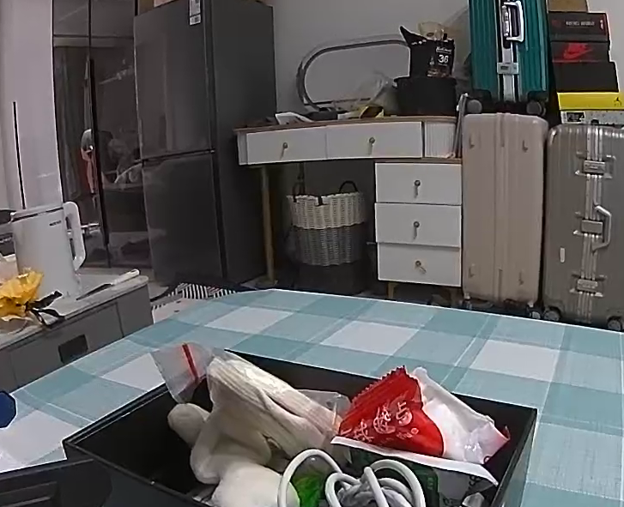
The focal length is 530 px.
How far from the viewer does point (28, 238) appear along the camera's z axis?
1086 millimetres

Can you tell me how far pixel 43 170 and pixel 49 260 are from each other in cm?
232.9

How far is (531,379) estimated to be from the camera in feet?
1.305

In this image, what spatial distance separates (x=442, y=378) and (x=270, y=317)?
0.235m

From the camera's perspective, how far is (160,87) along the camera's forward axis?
2443mm

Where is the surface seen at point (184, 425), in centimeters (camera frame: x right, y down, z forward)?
(-6.5, 8.4, 24.7)

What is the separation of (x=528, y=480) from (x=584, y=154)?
161.9cm

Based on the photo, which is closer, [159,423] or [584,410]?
[159,423]

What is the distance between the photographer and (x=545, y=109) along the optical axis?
5.711 feet

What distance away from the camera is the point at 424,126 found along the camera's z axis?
1910 mm

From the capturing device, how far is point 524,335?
50.0 cm

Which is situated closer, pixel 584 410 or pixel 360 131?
pixel 584 410

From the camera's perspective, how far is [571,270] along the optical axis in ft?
5.548

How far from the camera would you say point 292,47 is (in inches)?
100.37

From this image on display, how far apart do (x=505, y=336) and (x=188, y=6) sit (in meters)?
2.287

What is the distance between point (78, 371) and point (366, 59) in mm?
2167

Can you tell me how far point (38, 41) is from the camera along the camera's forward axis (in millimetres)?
2872

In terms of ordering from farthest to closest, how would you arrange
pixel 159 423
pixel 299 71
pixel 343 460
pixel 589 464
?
1. pixel 299 71
2. pixel 589 464
3. pixel 159 423
4. pixel 343 460

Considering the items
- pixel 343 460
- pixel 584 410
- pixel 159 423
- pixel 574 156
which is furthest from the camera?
pixel 574 156

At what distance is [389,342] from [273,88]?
234.7 cm

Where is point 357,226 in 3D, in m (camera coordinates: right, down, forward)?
(0.187, -0.112, 2.199)

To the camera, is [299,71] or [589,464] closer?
[589,464]

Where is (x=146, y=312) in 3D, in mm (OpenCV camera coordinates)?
(-399, 131, 1224)
